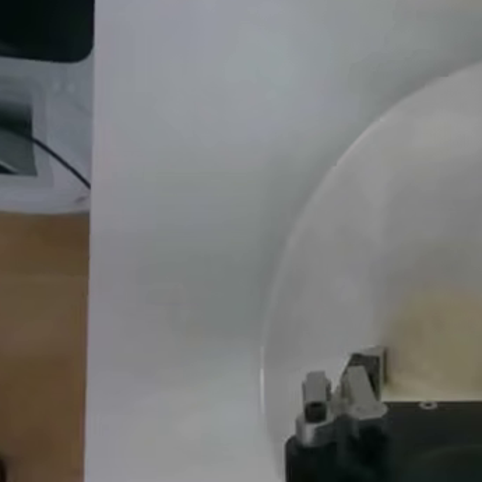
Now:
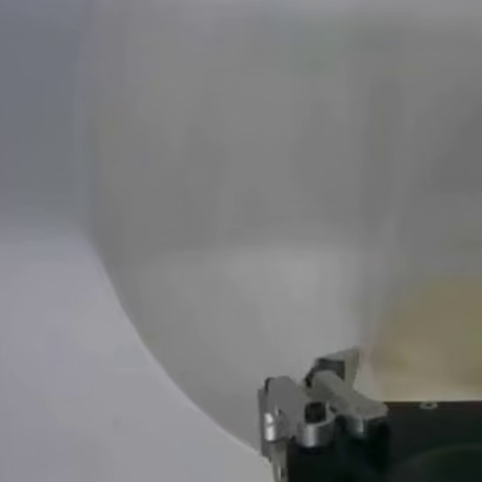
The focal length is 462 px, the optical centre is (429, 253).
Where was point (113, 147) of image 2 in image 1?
[289, 354]
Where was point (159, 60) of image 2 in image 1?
[331, 279]
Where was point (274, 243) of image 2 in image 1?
hidden
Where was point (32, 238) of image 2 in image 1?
[209, 427]
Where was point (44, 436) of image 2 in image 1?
out of view
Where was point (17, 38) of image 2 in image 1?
[216, 260]
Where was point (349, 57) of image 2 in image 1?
out of view
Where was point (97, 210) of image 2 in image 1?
[271, 408]
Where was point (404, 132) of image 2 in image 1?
out of view
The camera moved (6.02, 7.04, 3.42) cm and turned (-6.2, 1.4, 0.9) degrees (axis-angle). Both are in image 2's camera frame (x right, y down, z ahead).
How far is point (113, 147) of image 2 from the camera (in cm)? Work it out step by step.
Match in image 1: (289, 354)
Lens distortion: small
Without the rotation = (289, 354) rotated by (6.2, -1.4, -0.9) degrees = (280, 305)
Disparity in x = 280 - 113 = 167 px
Pixels from centre = 280 - 429 = -149 px
Depth = (focal length × move right - pixels from centre × move ahead) / disparity = (462 × 6.02 - (-149) × 3.42) / 167 = (2781.24 - (-509.58)) / 167 = 3290.82 / 167 = 19.7 cm
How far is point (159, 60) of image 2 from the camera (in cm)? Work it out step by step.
Match in image 1: (331, 279)
Lens distortion: small
Without the rotation = (331, 279) rotated by (6.2, -1.4, -0.9) degrees = (319, 231)
Disparity in y = 231 - 60 = 171 px
Pixels from centre = 231 - 253 = -22 px
Depth = (focal length × move down - pixels from centre × move ahead) / disparity = (462 × 7.04 - (-22) × 3.42) / 171 = (3252.48 - (-75.24)) / 171 = 3327.72 / 171 = 19.5 cm
